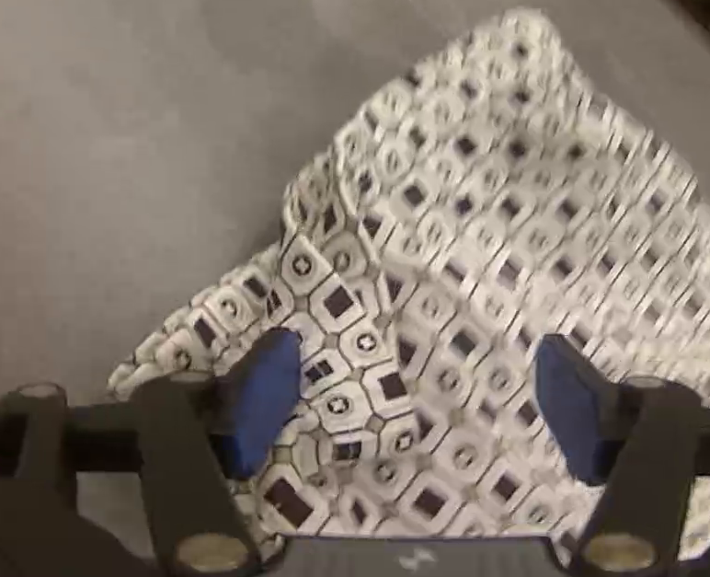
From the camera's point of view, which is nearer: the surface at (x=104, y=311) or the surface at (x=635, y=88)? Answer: the surface at (x=104, y=311)
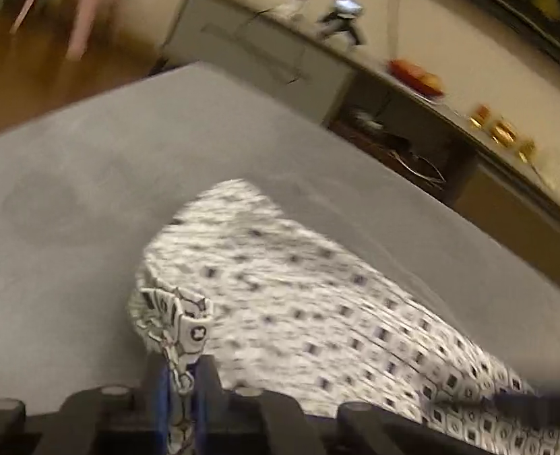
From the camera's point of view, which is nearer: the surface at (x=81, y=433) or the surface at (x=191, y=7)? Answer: the surface at (x=81, y=433)
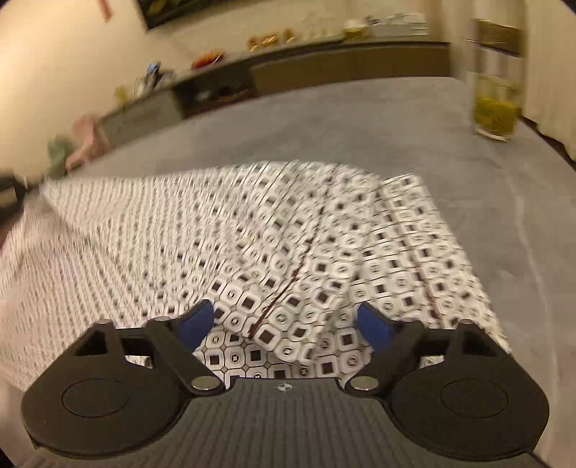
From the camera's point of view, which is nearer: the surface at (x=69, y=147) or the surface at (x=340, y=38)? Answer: the surface at (x=340, y=38)
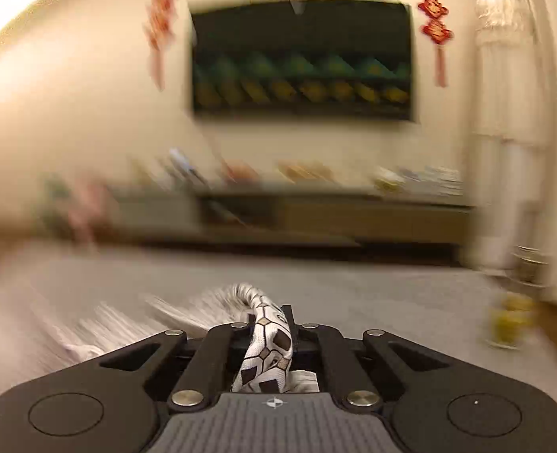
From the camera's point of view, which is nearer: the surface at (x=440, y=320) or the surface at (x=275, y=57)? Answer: the surface at (x=440, y=320)
